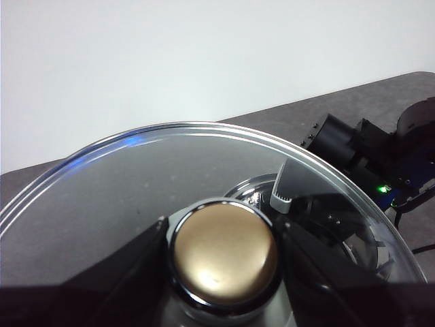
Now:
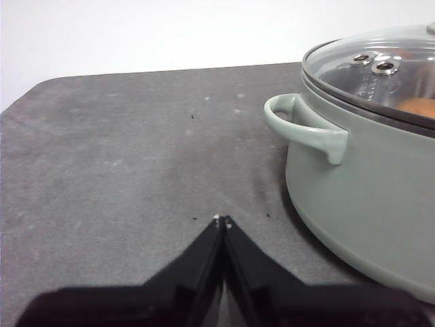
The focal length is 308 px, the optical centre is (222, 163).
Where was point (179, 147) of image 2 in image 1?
hidden
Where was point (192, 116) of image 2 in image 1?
[138, 211]
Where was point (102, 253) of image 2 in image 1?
out of view
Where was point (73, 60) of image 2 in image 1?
[17, 160]
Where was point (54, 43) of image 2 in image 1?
out of view
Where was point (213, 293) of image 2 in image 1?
on the gripper
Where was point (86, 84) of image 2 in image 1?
hidden
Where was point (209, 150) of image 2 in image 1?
hidden
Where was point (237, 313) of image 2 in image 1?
on the gripper
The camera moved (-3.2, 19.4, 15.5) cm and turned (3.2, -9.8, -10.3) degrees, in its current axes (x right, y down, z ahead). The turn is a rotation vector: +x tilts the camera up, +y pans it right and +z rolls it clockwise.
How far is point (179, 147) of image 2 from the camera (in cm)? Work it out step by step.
Same point in image 1: hidden, so can't triangulate
Depth ≈ 42.6 cm
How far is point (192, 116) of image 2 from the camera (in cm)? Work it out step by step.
Same point in image 1: (138, 211)
Lens distortion: small
Without the rotation = (138, 211) rotated by (-3.2, 9.8, 10.3) degrees = (183, 216)
Shift in y = 216 − 116 = 100 px
Pixels from centre = 216 − 163 = 53 px
Depth = (focal length × move down − pixels from centre × move ahead) ÷ shift = (308 × 19.4 − 53 × 15.5) ÷ 100 = (5975.2 − 821.5) ÷ 100 = 5153.7 ÷ 100 = 51.5 cm
